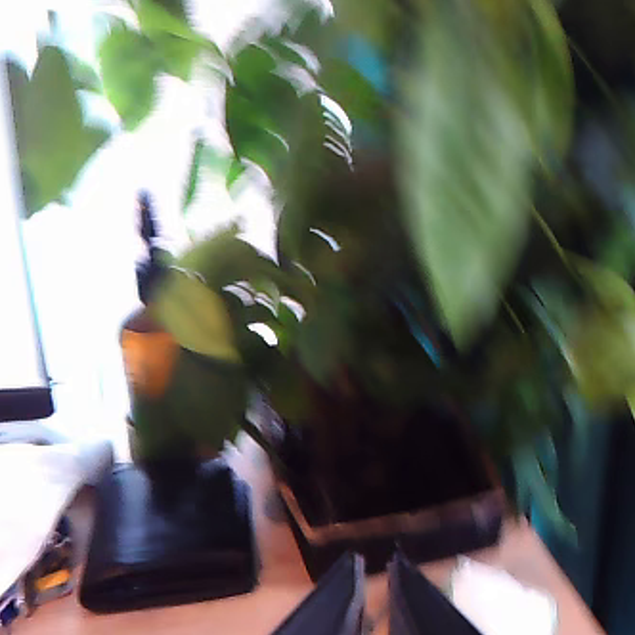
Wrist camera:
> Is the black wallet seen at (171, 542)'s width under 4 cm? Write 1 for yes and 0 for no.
0
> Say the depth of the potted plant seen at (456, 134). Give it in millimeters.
217 mm, roughly.
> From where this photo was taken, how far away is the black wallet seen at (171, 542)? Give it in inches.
It's 19.3 in away.
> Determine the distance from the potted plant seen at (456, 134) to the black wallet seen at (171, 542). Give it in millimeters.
About 338 mm apart.
